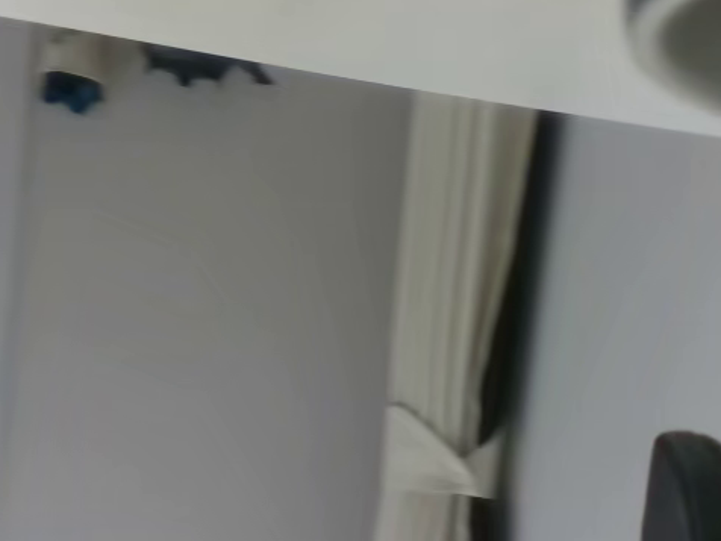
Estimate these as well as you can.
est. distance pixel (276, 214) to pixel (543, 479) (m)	0.57
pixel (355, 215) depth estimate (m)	1.40
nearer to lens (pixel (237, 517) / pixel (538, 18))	pixel (538, 18)
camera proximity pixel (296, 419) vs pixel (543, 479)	pixel (543, 479)
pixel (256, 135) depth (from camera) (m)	1.37
